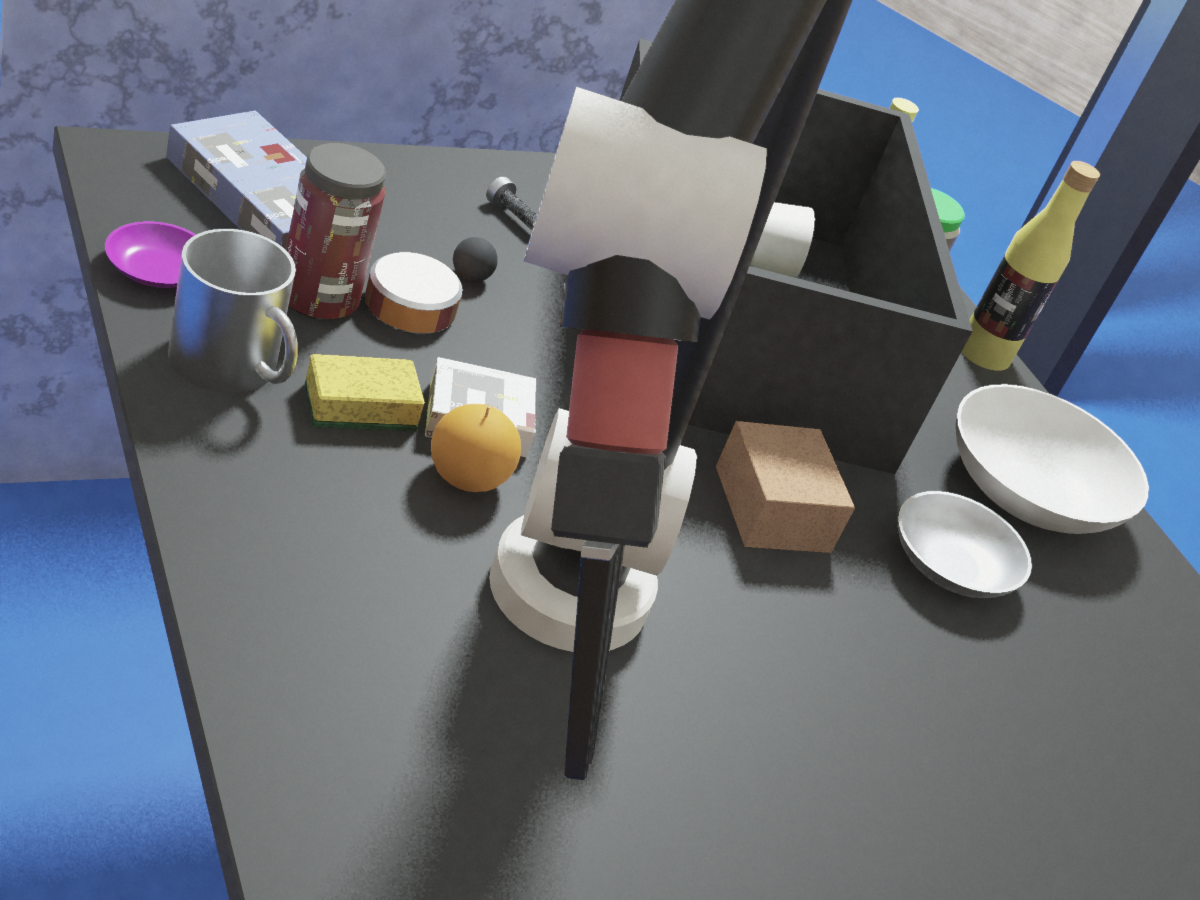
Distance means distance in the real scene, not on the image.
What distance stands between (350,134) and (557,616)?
3.438ft

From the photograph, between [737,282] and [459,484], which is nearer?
[737,282]

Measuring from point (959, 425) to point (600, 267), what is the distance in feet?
2.41

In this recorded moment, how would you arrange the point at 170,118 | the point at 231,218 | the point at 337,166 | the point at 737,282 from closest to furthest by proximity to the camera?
the point at 737,282
the point at 337,166
the point at 231,218
the point at 170,118

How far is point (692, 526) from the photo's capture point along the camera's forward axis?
1.33 meters

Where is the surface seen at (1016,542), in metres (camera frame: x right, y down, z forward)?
(0.369, 0.082, 1.396)

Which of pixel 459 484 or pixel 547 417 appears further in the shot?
pixel 547 417

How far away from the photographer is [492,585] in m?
1.20

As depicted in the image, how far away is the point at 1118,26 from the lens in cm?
419.6

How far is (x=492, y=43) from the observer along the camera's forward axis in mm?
1998

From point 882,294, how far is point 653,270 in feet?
2.69

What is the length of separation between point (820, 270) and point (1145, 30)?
1669 millimetres

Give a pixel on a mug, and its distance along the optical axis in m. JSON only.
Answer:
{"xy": [229, 322], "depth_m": 1.241}

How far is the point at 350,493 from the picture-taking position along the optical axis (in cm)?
124.0

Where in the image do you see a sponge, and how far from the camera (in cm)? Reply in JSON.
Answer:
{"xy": [363, 393], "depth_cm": 128.5}

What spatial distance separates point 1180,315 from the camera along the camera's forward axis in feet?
11.87

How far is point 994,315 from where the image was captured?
162.6cm

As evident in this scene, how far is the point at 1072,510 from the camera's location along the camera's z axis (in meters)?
1.50

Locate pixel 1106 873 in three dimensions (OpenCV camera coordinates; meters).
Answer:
(0.374, 0.313, 1.164)
